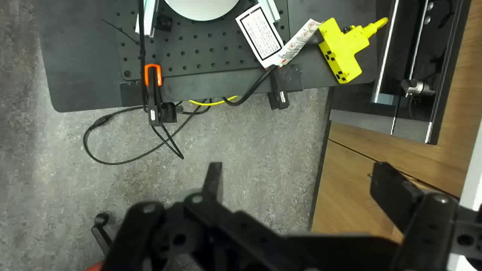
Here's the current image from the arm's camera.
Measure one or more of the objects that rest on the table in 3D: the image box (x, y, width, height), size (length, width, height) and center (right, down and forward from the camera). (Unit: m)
1. yellow plastic tool: [319, 17, 69, 67], [0.125, 0.095, 0.041], [0.178, -0.165, 0.477] m

